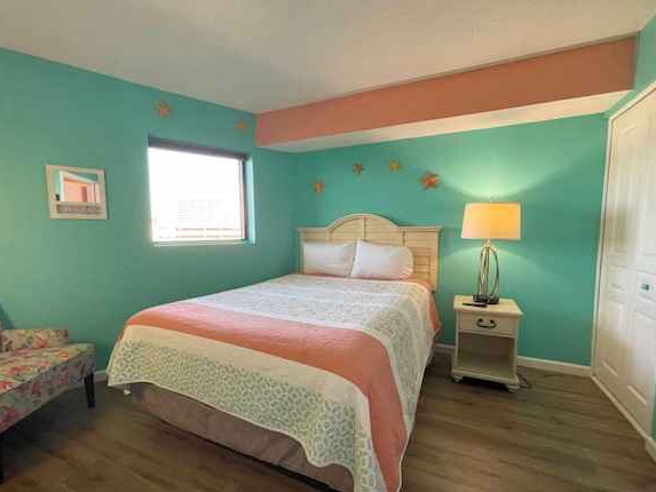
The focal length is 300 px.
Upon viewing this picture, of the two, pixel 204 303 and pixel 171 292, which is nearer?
pixel 204 303

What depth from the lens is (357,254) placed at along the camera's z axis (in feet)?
10.1

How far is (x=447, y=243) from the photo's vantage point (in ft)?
9.79

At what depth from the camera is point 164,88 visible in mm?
2695

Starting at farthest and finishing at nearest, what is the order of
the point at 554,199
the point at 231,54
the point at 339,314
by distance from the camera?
the point at 554,199, the point at 231,54, the point at 339,314

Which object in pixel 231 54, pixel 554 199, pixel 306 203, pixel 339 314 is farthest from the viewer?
pixel 306 203

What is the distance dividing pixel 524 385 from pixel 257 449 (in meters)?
2.10

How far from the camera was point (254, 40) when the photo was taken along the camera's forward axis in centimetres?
200

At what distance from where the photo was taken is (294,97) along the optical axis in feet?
9.66

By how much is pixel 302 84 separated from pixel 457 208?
1805 millimetres

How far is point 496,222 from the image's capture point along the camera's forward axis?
2.31 metres

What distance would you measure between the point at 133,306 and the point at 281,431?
196 cm

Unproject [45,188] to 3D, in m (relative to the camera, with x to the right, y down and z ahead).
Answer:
(-2.03, -0.41, 2.17)

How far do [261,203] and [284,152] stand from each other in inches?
28.6

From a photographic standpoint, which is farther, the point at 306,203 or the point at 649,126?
the point at 306,203

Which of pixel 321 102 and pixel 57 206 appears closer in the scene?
pixel 57 206

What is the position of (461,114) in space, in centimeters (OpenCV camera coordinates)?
(105, -102, 243)

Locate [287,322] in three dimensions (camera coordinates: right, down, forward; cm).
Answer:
(-22, 42, 163)

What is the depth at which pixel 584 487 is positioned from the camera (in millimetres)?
1393

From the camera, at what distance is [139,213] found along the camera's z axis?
2612mm

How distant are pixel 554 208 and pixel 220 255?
10.2 feet

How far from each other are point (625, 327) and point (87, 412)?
12.0 feet

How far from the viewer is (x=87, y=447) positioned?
165 centimetres
